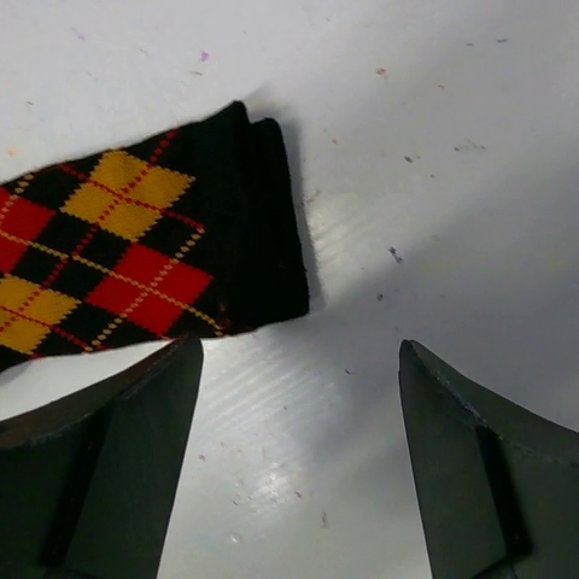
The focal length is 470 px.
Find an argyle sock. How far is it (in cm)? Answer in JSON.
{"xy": [157, 238], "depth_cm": 17.9}
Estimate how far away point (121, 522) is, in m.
0.091
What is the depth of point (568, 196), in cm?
15.2
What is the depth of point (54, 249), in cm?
19.1
